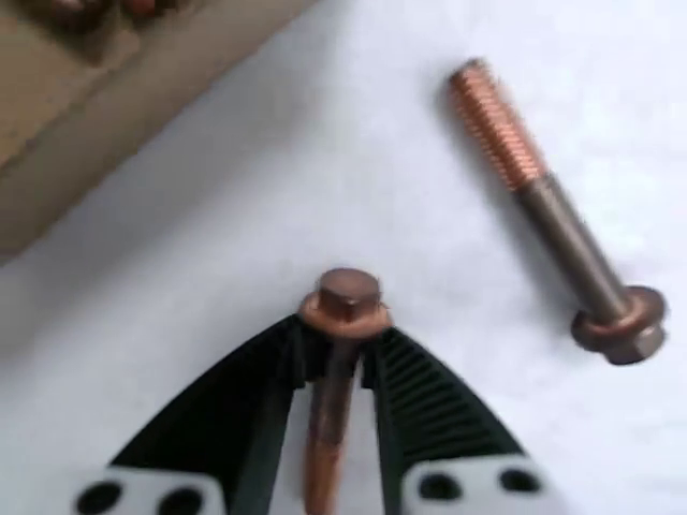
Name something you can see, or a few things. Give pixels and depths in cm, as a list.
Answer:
- copper bolt (346, 299): 10.9 cm

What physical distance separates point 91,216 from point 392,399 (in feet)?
0.264

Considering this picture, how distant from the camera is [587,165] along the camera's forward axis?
107 mm

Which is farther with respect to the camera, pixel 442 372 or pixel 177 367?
pixel 177 367

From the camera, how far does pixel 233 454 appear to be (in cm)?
8.4

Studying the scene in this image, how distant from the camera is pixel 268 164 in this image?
0.358 ft

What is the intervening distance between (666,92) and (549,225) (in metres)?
0.037

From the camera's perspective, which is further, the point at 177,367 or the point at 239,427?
the point at 177,367

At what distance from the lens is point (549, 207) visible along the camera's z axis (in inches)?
4.01

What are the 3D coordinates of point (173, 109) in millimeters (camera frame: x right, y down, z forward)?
(-35, -30, 99)

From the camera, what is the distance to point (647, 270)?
0.115m

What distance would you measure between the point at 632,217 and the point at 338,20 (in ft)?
0.257

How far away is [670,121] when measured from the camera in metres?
0.104

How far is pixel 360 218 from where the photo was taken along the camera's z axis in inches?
4.43

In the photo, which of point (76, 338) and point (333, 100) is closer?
point (333, 100)

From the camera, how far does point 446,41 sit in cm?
10.0

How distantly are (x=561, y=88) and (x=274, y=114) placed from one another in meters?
0.061

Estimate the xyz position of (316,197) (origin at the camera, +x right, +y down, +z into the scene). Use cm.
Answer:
(-0.6, -1.4, 11.1)
